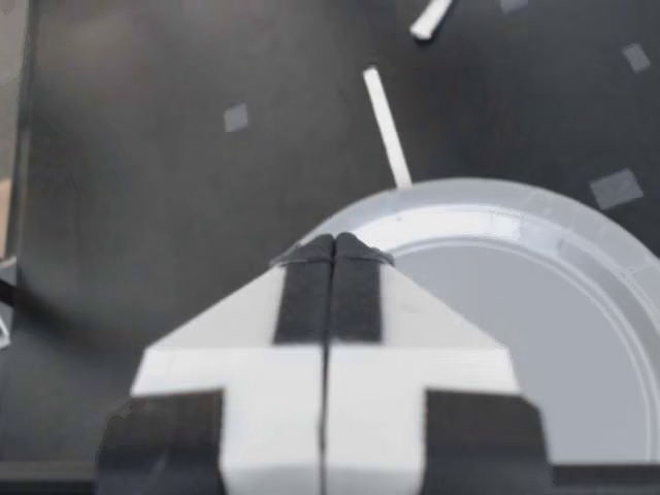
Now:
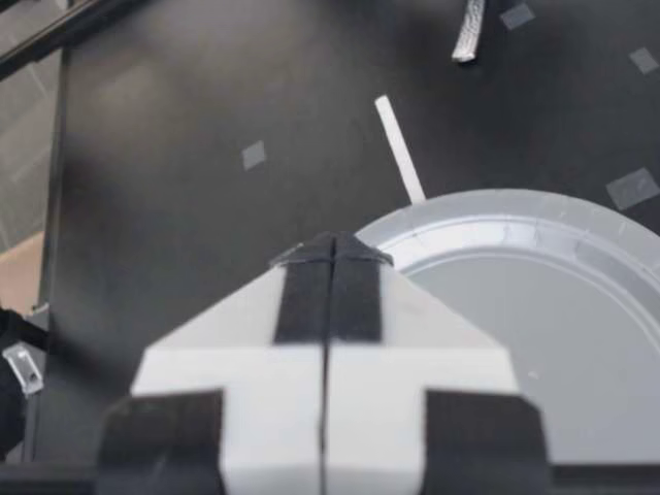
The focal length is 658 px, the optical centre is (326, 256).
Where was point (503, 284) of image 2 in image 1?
[484, 274]
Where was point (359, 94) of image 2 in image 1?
[348, 63]
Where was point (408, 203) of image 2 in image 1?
[394, 186]
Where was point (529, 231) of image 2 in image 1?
[513, 224]
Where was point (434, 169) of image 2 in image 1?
[421, 151]
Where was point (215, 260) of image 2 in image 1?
[193, 226]
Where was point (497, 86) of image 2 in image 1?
[489, 70]
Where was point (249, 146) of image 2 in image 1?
[231, 109]
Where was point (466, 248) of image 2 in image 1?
[450, 235]
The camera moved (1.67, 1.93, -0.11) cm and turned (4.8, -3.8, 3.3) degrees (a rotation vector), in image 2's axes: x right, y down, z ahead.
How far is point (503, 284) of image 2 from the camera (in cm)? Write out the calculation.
Same point in image 1: (484, 274)
Lens distortion: small
Without the rotation = (484, 274) rotated by (-4.8, 3.8, -3.3) degrees = (534, 320)
Parallax in y = 320 − 284 = 36 px
Pixels from centre = 320 − 256 = 64 px
Depth = (focal length × move down − pixels from centre × move ahead) ÷ parallax = (658 × 1.93 − 64 × (-0.11)) ÷ 36 = (1269.94 − (-7.04)) ÷ 36 = 1276.98 ÷ 36 = 35.5 cm
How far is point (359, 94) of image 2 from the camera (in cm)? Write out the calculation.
Same point in image 1: (348, 63)
Lens distortion: small
Without the rotation = (348, 63) rotated by (-4.8, 3.8, -3.3) degrees = (382, 119)
Parallax in y = 119 − 94 = 25 px
Pixels from centre = 119 − 256 = -137 px
Depth = (focal length × move down − pixels from centre × move ahead) ÷ parallax = (658 × 1.93 − (-137) × (-0.11)) ÷ 25 = (1269.94 − 15.07) ÷ 25 = 1254.87 ÷ 25 = 50.2 cm
